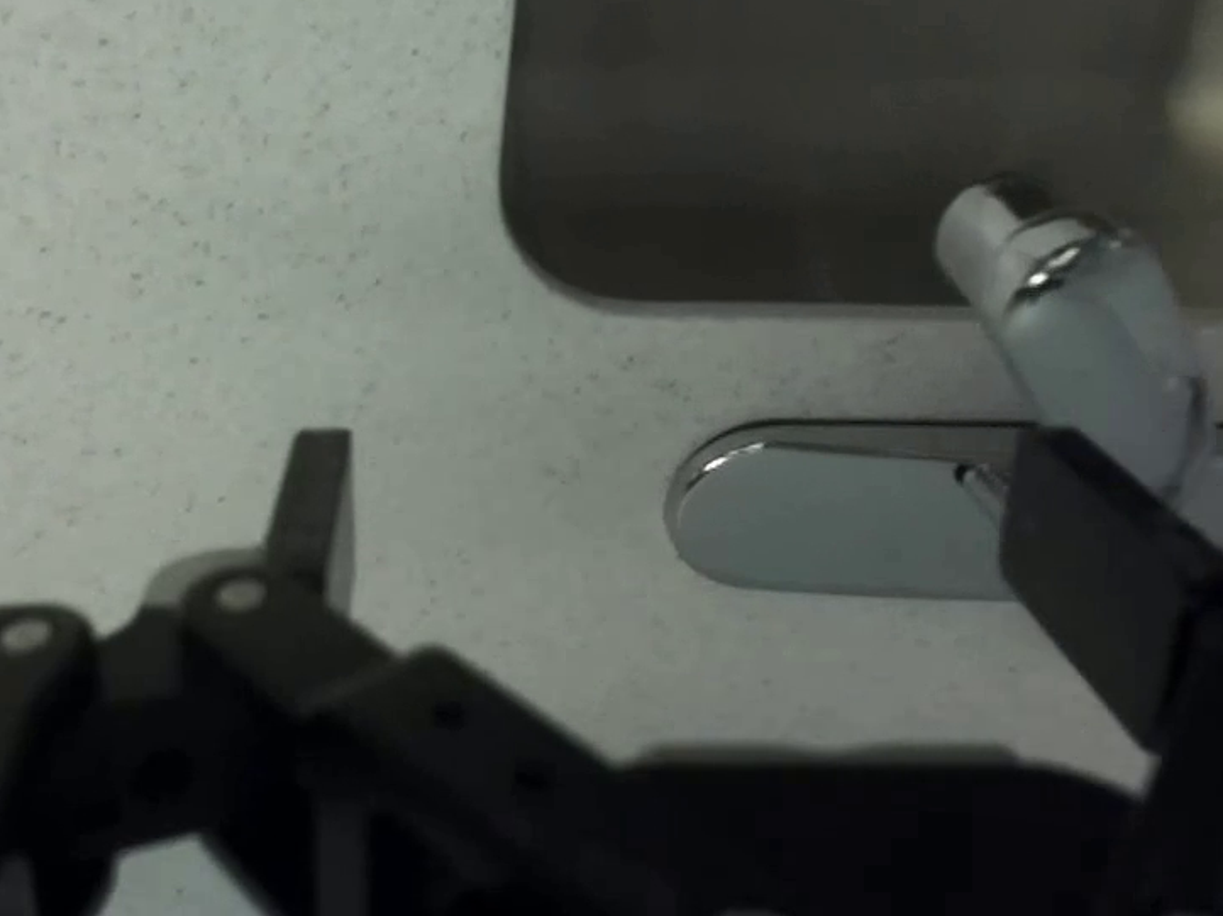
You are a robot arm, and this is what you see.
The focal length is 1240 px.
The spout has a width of 0.03 m.
